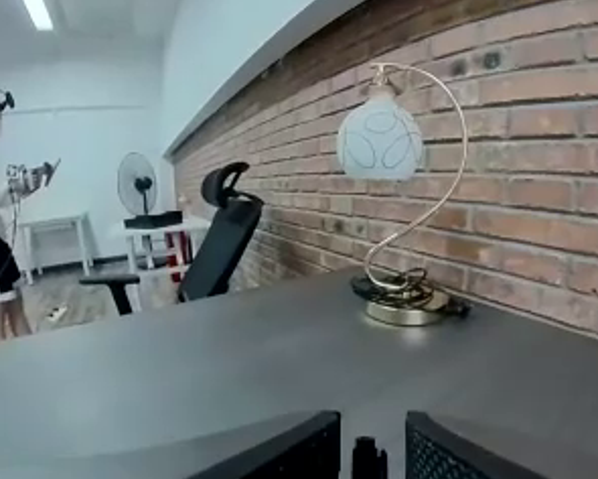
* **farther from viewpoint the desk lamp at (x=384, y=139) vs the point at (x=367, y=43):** the point at (x=367, y=43)
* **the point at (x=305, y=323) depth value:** 47.2 cm
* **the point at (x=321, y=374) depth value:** 33.4 cm
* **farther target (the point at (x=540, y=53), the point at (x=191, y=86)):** the point at (x=191, y=86)
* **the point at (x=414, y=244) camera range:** 63.6 cm
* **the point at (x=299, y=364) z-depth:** 35.9 cm
